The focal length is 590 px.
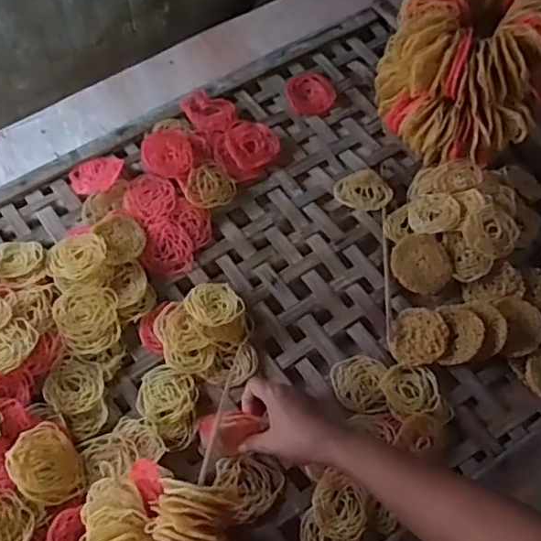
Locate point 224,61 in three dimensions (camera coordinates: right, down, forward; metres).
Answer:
(-0.066, -0.299, 0.887)

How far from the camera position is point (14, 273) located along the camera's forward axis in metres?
0.691

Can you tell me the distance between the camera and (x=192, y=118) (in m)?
0.813

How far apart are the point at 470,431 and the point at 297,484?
20.2cm

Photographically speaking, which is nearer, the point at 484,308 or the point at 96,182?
the point at 484,308

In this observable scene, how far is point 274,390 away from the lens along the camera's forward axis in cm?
58.7

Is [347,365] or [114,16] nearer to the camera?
[347,365]

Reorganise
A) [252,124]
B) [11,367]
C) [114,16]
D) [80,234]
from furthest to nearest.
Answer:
[114,16] > [252,124] > [80,234] > [11,367]

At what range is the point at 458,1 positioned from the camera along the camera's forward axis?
0.660m

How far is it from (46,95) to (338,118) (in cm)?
83.9

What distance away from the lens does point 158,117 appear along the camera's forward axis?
814 mm

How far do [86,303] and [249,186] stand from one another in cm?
26.0

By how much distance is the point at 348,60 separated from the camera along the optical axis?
35.05 inches

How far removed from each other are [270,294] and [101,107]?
0.364 m

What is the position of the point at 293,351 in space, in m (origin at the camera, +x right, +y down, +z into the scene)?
(0.027, 0.095, 0.685)

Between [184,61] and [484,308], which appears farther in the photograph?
[184,61]

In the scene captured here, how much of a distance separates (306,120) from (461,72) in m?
0.244

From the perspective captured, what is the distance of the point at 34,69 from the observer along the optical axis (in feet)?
4.376

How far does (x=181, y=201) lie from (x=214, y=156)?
8.1 centimetres

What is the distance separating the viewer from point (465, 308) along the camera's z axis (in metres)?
0.675

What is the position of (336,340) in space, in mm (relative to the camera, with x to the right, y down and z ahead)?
(78, 84, 693)

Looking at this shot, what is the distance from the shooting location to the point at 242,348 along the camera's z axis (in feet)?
2.212

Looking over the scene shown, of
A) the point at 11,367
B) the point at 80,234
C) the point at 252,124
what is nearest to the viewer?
the point at 11,367
